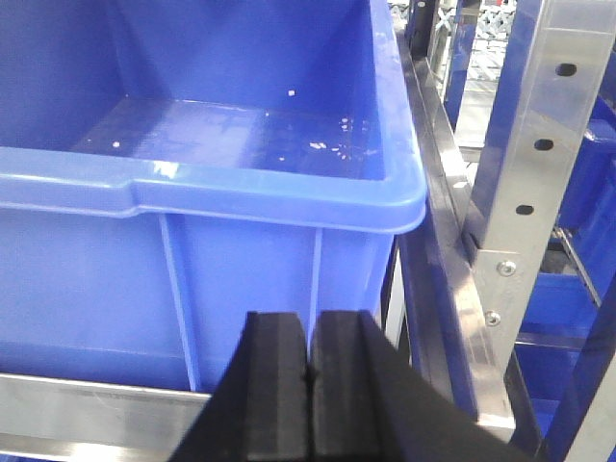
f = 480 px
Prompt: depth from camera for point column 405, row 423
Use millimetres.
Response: Point column 405, row 423 sits about 71 millimetres away.

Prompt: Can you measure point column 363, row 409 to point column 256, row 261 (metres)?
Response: That's roughly 0.145 metres.

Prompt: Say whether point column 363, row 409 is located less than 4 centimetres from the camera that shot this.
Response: nope

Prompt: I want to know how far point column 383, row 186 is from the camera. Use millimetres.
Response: Approximately 195 millimetres.

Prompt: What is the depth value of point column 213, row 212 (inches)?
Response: It's roughly 7.6 inches from the lens.

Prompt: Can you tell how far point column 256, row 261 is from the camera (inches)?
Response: It's 8.8 inches away.

